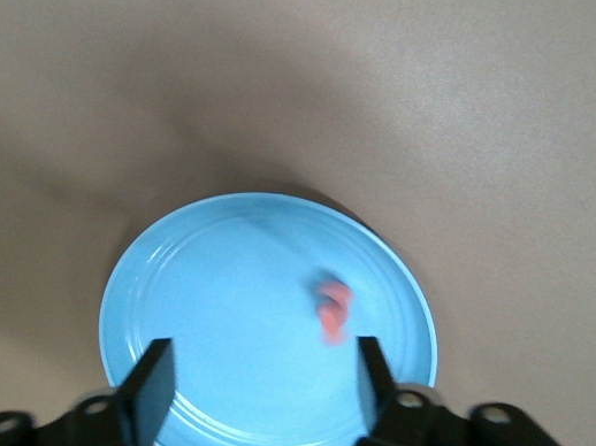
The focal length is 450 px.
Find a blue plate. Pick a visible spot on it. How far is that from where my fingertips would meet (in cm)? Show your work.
Where the fingertips would meet: pixel (265, 353), depth ≈ 16.4 cm
Blue plate: pixel (221, 276), depth ≈ 26.5 cm
Ahead = object depth - fingertip depth = 26.5 - 16.4 = 10.1 cm
Right of the fingertips ≈ -3.3 cm
Down from the fingertips ≈ -0.9 cm
Total distance = √(ahead² + right² + down²) = √(10.1² + (-3.3)² + (-0.9)²) = 10.7 cm
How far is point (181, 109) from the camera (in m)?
0.25
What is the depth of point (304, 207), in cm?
23.8
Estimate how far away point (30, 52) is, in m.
0.25
